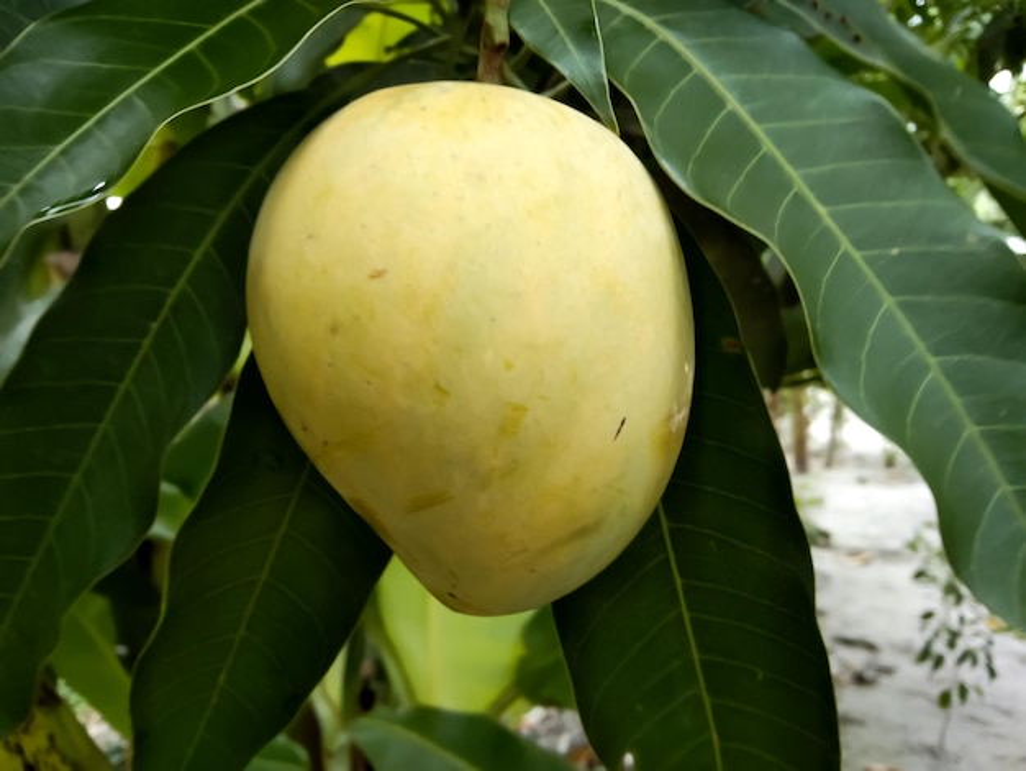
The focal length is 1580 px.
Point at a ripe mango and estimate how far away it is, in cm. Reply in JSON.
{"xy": [479, 333], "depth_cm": 32.6}
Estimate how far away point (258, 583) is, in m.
0.398
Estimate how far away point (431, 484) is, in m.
0.334
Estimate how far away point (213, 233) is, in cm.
38.3
